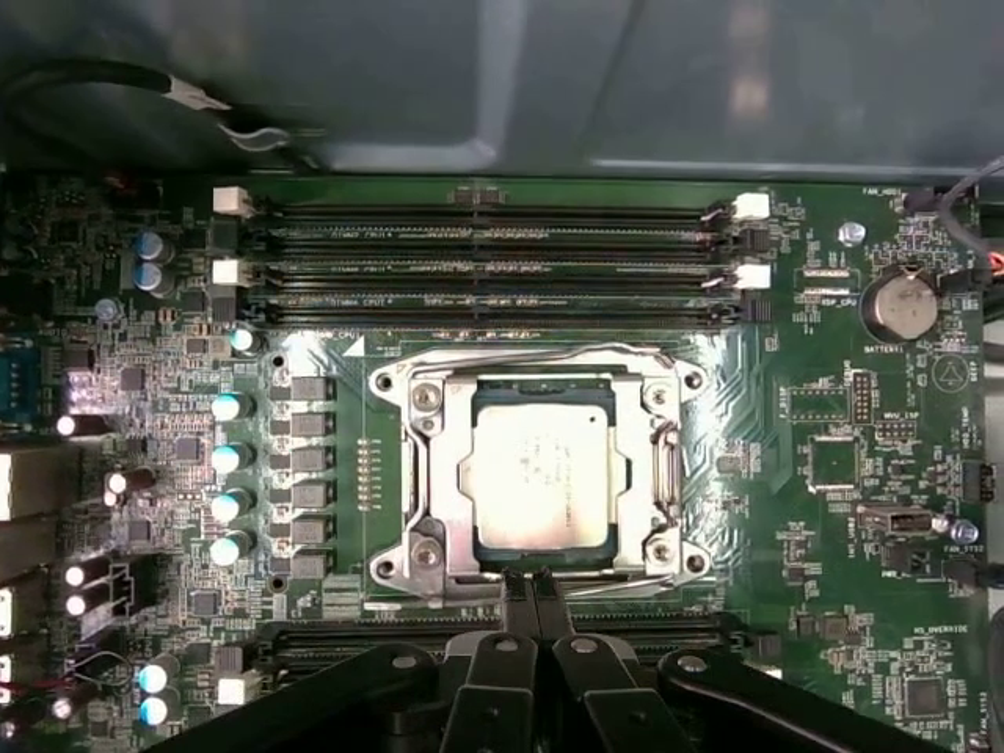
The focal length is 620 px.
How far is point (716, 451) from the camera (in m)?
0.195
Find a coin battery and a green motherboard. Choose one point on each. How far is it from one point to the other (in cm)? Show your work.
Coin battery: pixel (904, 305), depth ≈ 19.3 cm
Green motherboard: pixel (879, 471), depth ≈ 19.8 cm
Gap across the image ≈ 5.3 cm
Depth gap = 19.8 - 19.3 = 0.5 cm
Straight-line distance = √(gap across the image² + depth gap²) = √(5.3² + 0.5²) = 5.3 cm
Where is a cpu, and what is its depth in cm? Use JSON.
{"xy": [538, 468], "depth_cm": 18.5}
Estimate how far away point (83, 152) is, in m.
0.164
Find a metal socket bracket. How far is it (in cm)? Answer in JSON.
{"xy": [421, 471], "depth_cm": 18.6}
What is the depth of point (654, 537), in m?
0.188
